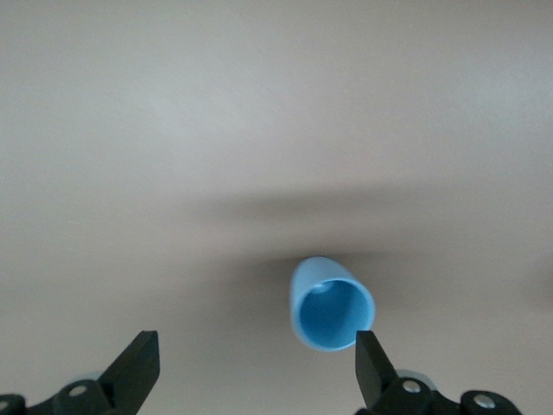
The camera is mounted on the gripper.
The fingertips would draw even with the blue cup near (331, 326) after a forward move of 19.9 centimeters.
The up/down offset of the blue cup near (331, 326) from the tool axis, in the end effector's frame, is 8.3 centimeters down.
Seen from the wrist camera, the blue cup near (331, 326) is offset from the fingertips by 6.8 centimeters to the right.
